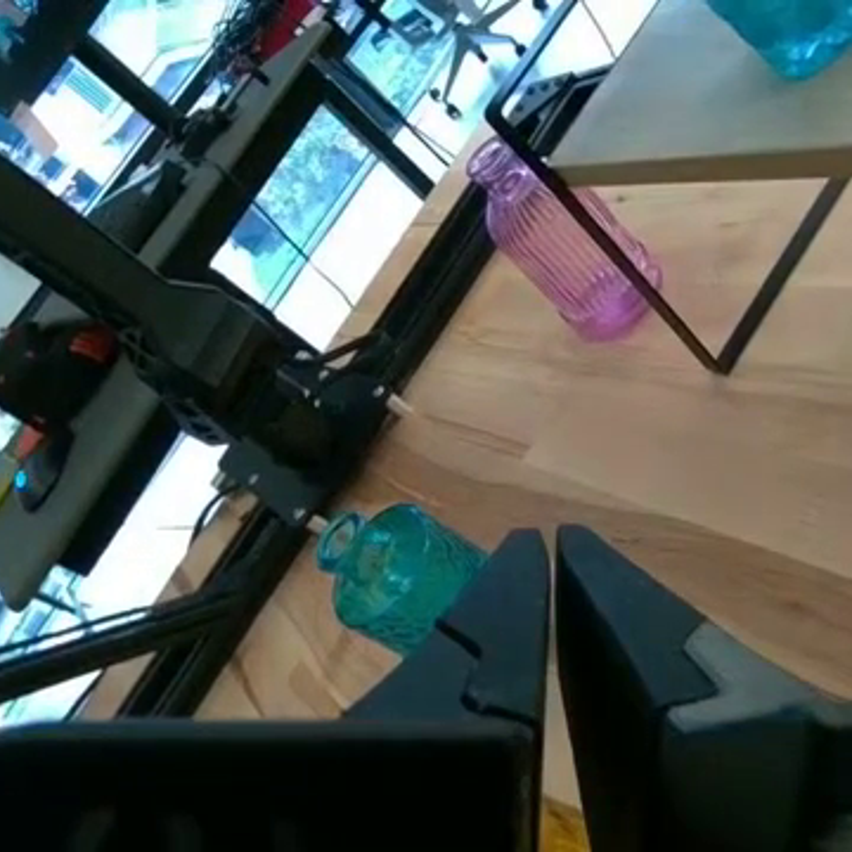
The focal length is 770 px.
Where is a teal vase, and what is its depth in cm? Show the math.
Pixel: (398, 559)
Edge pixels: (351, 626), (426, 513)
Size in pixels = √((426 - 351)² + (626 - 513)²) = 136 px
Actual size ≈ 6.0 cm
Distance = focal length × actual size / size in pixels = 770 × 6.0 / 136 = 34.0 cm
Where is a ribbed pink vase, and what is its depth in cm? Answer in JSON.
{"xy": [540, 237], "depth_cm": 42.5}
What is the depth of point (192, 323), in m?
0.498
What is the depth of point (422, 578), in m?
0.340
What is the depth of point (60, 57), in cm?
110.2
